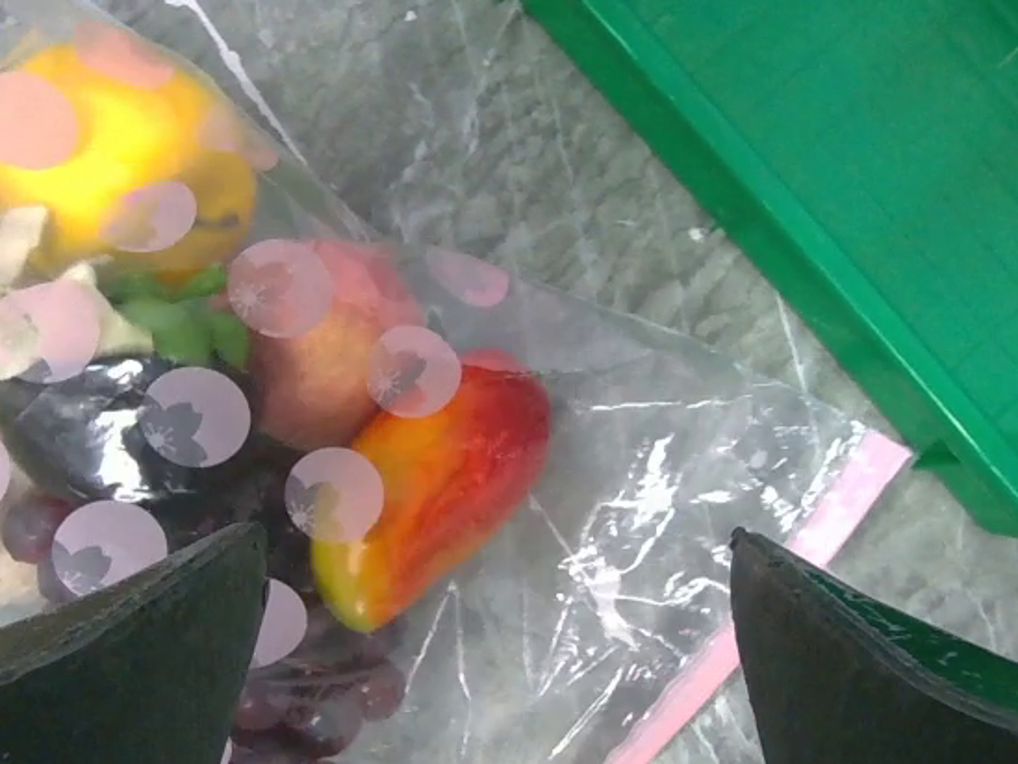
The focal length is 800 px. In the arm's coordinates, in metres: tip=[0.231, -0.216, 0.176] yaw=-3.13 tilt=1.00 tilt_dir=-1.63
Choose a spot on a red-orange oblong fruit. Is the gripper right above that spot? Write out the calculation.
Red-orange oblong fruit: at (440, 473)
Where the gripper would land: (471, 542)
Gap right in the picture ~ -0.011 m
Gap up in the picture ~ 0.019 m
Picture right, in the arm's axes = (cos(yaw), sin(yaw)) = (cos(-3.13), sin(-3.13)) = (-1.000, -0.012)
Picture up, in the arm's axes = (-sin(yaw), cos(yaw)) = (0.012, -1.000)
Move = gap right * picture right + gap up * picture up = -0.011 * (-1.000, -0.012) + 0.019 * (0.012, -1.000) = (0.011, -0.019) m
Goal = tip + move = (0.231, -0.216) + (0.011, -0.019) = (0.242, -0.235) m
Length of the move = sqrt(0.011**2 + (-0.019)**2) = 0.022 m
Lined up (within 0.02 m)? 0.022 >= 0.02, so no
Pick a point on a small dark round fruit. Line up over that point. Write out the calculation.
Small dark round fruit: at (32, 527)
Where the gripper would land: (471, 542)
Gap right in the picture ~ -0.115 m
Gap up in the picture ~ 0.001 m
Picture right, in the arm's axes = (cos(yaw), sin(yaw)) = (cos(-3.13), sin(-3.13)) = (-1.000, -0.012)
Picture up, in the arm's axes = (-sin(yaw), cos(yaw)) = (0.012, -1.000)
Move = gap right * picture right + gap up * picture up = -0.115 * (-1.000, -0.012) + 0.001 * (0.012, -1.000) = (0.115, 0.000) m
Goal = tip + move = (0.231, -0.216) + (0.115, 0.000) = (0.346, -0.216) m
Length of the move = sqrt(0.115**2 + 0.000**2) = 0.115 m
Lined up before the move (within 0.02 m)? 0.115 >= 0.02, so no
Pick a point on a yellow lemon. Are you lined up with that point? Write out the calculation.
Yellow lemon: at (115, 140)
Where the gripper would land: (471, 542)
Gap right in the picture ~ -0.101 m
Gap up in the picture ~ 0.106 m
Picture right, in the arm's axes = (cos(yaw), sin(yaw)) = (cos(-3.13), sin(-3.13)) = (-1.000, -0.012)
Picture up, in the arm's axes = (-sin(yaw), cos(yaw)) = (0.012, -1.000)
Move = gap right * picture right + gap up * picture up = -0.101 * (-1.000, -0.012) + 0.106 * (0.012, -1.000) = (0.102, -0.105) m
Goal = tip + move = (0.231, -0.216) + (0.102, -0.105) = (0.333, -0.321) m
Length of the move = sqrt(0.102**2 + (-0.105)**2) = 0.146 m
Lined up (within 0.02 m)? 0.146 >= 0.02, so no
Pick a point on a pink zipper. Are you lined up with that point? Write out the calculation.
Pink zipper: at (709, 677)
Where the gripper would land: (471, 542)
Gap right in the picture ~ 0.092 m
Gap up in the picture ~ -0.049 m
Picture right, in the arm's axes = (cos(yaw), sin(yaw)) = (cos(-3.13), sin(-3.13)) = (-1.000, -0.012)
Picture up, in the arm's axes = (-sin(yaw), cos(yaw)) = (0.012, -1.000)
Move = gap right * picture right + gap up * picture up = 0.092 * (-1.000, -0.012) + (-0.049) * (0.012, -1.000) = (-0.093, 0.048) m
Goal = tip + move = (0.231, -0.216) + (-0.093, 0.048) = (0.138, -0.168) m
Length of the move = sqrt((-0.093)**2 + 0.048**2) = 0.105 m
Lined up (within 0.02 m)? 0.105 >= 0.02, so no
